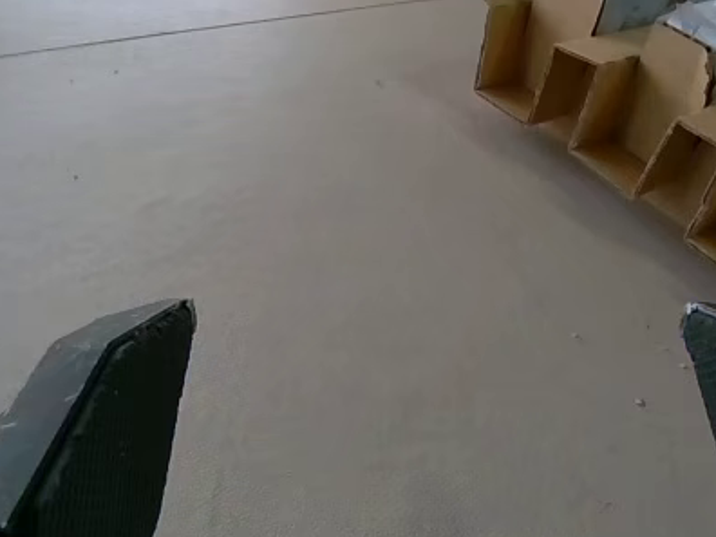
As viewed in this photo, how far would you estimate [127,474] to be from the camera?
0.250 ft

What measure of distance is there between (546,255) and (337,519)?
10.5 centimetres

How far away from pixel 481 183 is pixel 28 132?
137 millimetres

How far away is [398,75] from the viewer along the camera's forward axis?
10.56 inches

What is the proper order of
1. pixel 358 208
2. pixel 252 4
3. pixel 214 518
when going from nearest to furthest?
pixel 214 518
pixel 358 208
pixel 252 4

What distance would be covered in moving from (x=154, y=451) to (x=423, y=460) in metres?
0.076

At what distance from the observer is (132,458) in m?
0.077

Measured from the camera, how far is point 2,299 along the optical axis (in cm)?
16.0

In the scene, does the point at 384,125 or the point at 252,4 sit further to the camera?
the point at 252,4

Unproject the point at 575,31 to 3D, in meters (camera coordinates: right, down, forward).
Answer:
(0.074, -0.080, 0.239)

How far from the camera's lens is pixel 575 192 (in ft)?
0.760

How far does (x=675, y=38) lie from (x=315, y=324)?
0.141 m

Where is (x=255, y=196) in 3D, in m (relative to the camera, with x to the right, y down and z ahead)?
(-0.029, -0.020, 0.201)

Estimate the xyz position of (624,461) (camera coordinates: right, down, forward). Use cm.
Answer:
(5.9, 4.3, 15.6)

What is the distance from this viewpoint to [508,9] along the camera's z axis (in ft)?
0.806

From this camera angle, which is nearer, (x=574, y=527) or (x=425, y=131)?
(x=574, y=527)

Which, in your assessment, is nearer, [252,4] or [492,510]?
[492,510]

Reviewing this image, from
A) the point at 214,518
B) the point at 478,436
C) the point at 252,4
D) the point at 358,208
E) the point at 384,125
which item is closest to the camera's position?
the point at 214,518

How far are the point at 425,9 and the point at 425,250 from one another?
0.162 m

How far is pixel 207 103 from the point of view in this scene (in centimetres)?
23.2

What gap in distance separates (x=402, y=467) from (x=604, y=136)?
5.69 inches

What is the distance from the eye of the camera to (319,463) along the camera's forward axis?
144 mm

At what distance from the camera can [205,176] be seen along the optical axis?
8.06 inches
